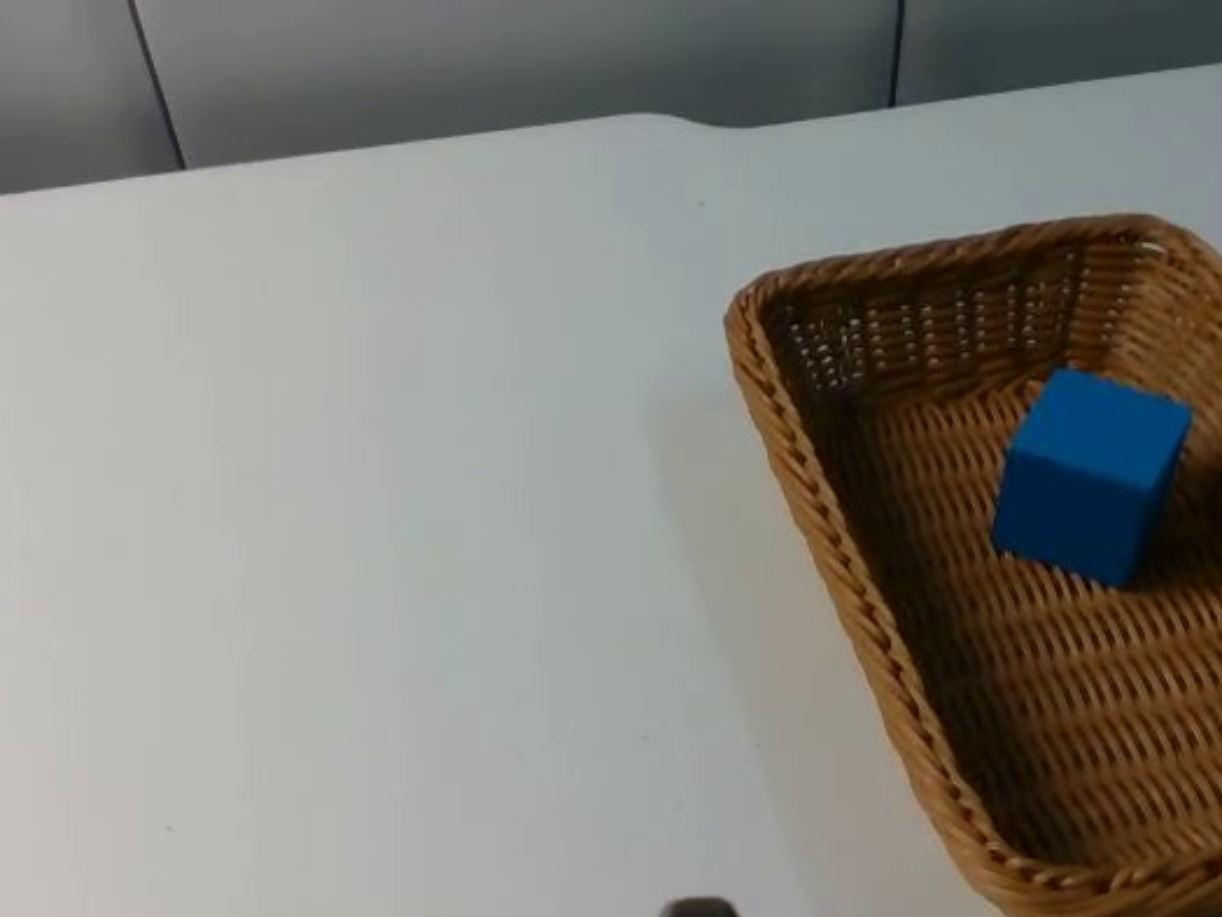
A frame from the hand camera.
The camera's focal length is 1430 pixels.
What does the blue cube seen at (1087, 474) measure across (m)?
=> Around 0.055m.
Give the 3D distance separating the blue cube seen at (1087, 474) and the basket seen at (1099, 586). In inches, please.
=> Around 2.1in.
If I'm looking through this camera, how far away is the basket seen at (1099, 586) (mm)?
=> Around 529mm.
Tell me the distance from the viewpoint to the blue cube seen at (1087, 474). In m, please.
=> Around 0.495m.
